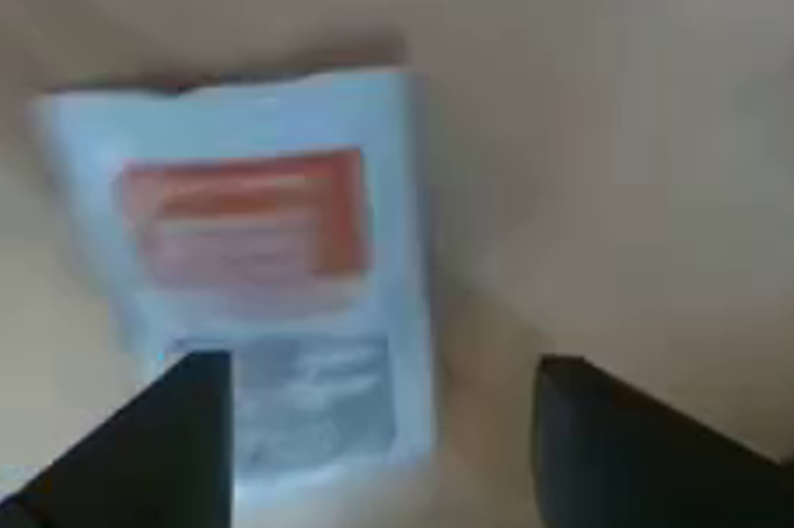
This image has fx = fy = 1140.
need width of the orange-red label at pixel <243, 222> 1.8 cm.
